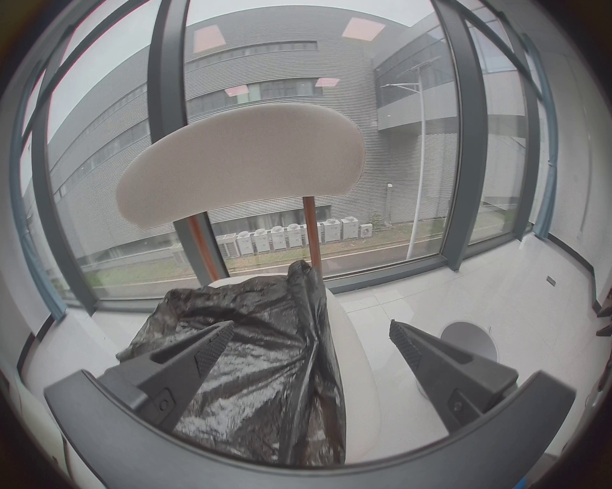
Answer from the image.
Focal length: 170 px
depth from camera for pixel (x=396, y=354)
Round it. Roughly 53 cm.
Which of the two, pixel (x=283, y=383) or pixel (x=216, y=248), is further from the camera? Pixel (x=216, y=248).
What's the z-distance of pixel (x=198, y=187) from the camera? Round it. Roughly 26 cm.
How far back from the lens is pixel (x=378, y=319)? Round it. Roughly 69 cm.
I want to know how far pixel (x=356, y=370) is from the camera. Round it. Roughly 18 cm.
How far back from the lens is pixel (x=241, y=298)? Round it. Roughly 27 cm.
